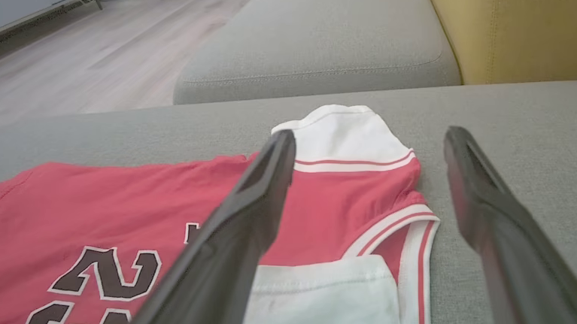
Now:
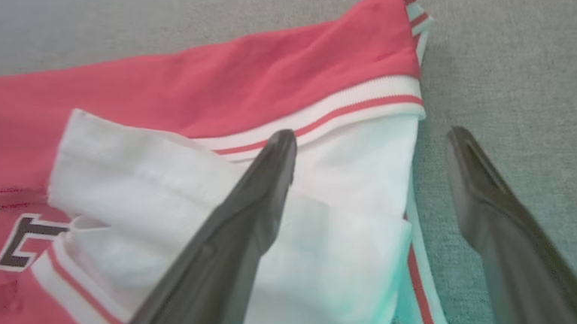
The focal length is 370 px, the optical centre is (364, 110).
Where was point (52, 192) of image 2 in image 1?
hidden
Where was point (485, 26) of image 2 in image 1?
hidden
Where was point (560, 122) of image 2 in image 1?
hidden
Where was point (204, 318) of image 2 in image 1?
on the gripper
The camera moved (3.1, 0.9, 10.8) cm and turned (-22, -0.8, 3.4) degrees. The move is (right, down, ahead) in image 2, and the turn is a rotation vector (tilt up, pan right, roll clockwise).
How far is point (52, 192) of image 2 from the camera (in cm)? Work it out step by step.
Same point in image 1: hidden, so can't triangulate
Depth ≈ 12.7 cm
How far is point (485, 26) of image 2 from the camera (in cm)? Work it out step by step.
Same point in image 1: hidden, so can't triangulate
Depth ≈ 19.6 cm
